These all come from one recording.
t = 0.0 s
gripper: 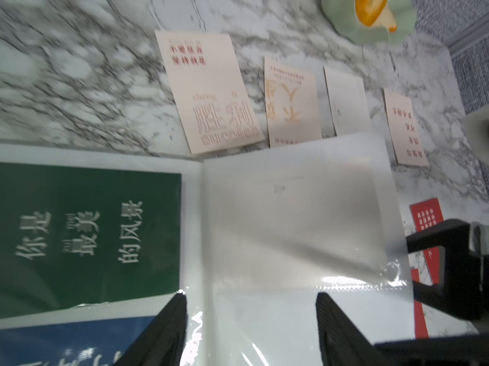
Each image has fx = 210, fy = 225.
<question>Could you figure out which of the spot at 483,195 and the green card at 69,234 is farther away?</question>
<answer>the spot at 483,195</answer>
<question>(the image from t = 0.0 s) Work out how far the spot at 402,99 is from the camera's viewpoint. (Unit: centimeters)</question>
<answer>about 40.8 centimetres</answer>
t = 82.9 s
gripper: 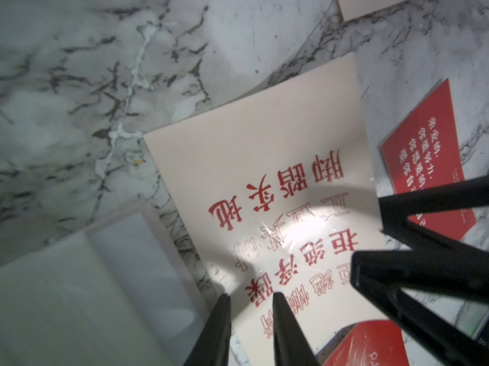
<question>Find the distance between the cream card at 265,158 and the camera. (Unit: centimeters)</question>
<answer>about 9.1 centimetres</answer>
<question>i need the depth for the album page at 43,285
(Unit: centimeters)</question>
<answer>about 6.0 centimetres</answer>
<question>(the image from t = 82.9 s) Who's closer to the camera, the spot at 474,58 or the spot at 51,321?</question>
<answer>the spot at 51,321</answer>
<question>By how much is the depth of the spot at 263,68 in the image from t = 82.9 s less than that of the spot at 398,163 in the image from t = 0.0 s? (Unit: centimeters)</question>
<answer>26.9 centimetres</answer>
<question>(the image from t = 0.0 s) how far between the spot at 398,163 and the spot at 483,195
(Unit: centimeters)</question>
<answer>about 30.7 centimetres</answer>
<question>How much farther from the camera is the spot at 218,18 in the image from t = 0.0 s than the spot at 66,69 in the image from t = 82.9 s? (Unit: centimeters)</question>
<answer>20.8 centimetres</answer>
